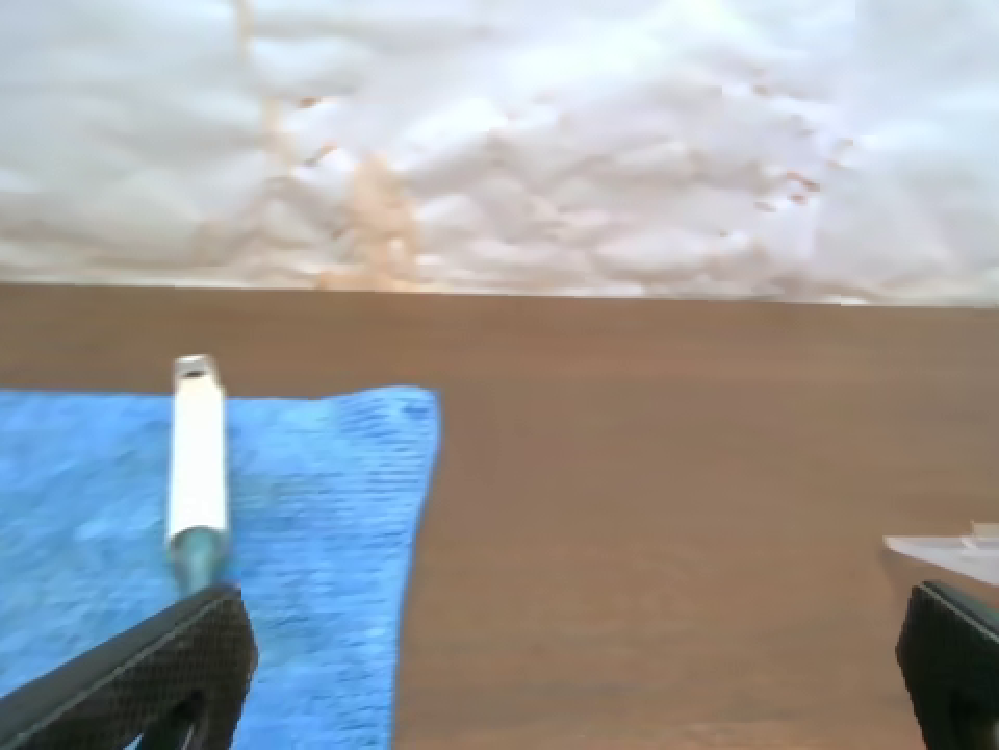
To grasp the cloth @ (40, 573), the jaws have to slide left.
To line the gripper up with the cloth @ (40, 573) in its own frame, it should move 25.0cm left and 14.2cm down.
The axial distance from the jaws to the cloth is 14.7cm.
